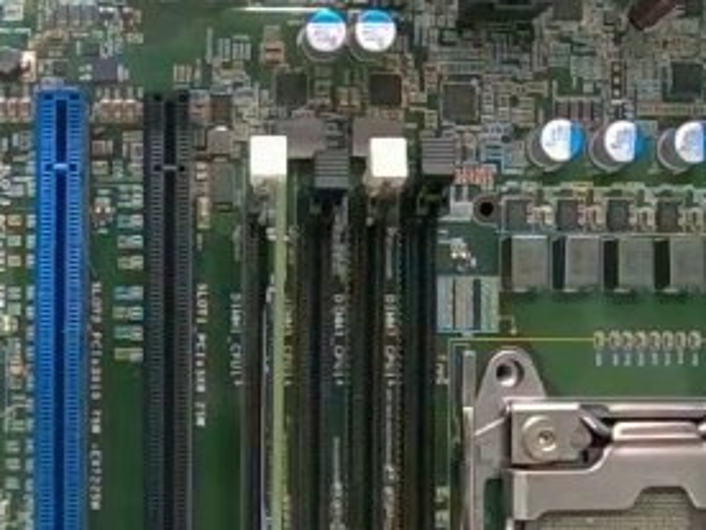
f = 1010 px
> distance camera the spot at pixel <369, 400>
Approx. 202 mm.
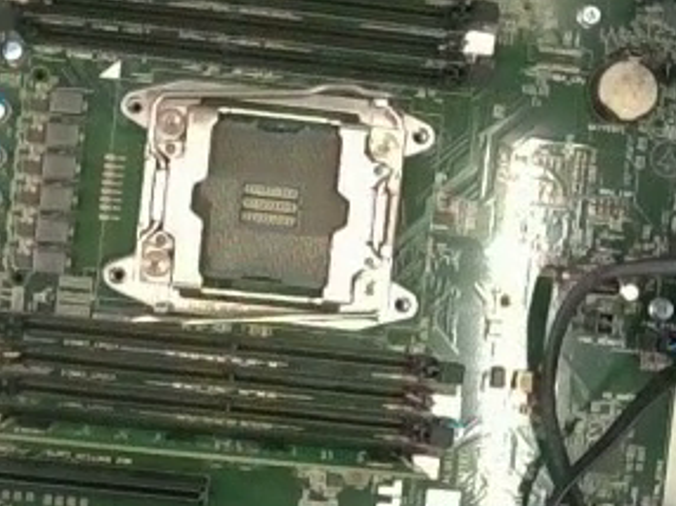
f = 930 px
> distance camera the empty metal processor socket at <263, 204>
Approx. 309 mm.
